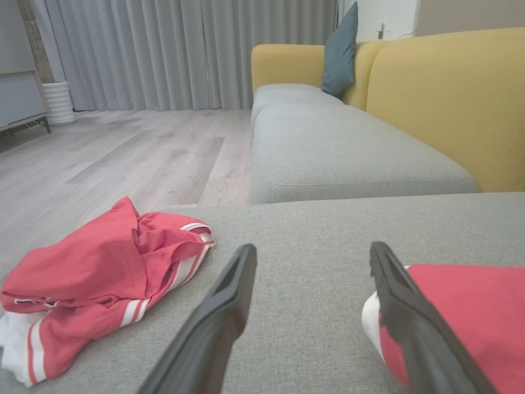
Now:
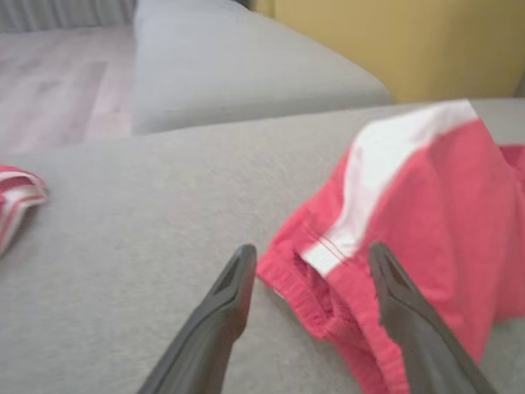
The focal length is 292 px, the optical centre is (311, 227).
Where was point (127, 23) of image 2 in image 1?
[242, 108]
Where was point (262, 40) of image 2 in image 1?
[359, 130]
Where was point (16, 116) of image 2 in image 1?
[153, 174]
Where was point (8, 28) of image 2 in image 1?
[154, 107]
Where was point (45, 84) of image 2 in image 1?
[176, 152]
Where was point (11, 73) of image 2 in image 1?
[153, 140]
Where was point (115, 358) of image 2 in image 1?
[272, 362]
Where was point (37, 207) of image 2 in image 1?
[210, 249]
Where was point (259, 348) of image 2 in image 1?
[374, 376]
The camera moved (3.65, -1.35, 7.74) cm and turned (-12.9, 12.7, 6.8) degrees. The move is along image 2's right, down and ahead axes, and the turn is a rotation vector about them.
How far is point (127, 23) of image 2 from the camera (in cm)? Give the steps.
Match in image 1: (242, 108)
Lens distortion: too large to triangulate
Depth ~ 281.6 cm
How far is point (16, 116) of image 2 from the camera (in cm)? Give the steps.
Match in image 1: (153, 174)
Lens distortion: too large to triangulate
Depth ~ 120.1 cm
